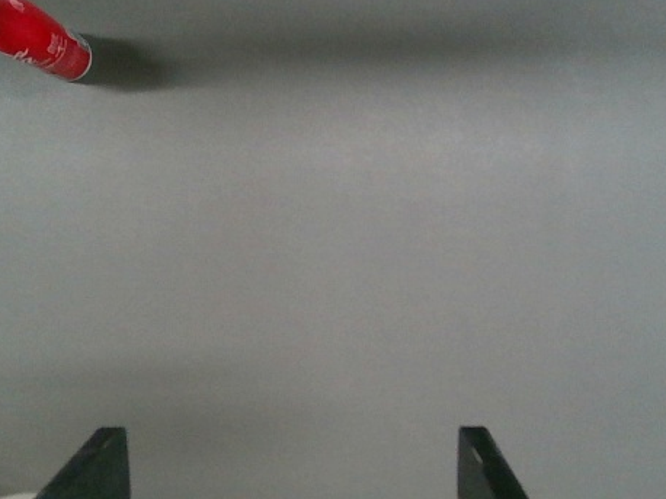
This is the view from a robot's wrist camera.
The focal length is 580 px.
distance point (422, 322) and point (255, 211)
(Unit: centimetres) Leave out the unit.

21.3

distance point (451, 82) and point (34, 160)
(Unit: centimetres) Leave out the unit.

42.7

distance point (42, 466) and point (258, 249)
(Unit: centimetres) Leave out the unit.

34.1

Compute the depth of point (422, 322) in camera coordinates. (Unit: centimetres) Leave out the unit.

62.0

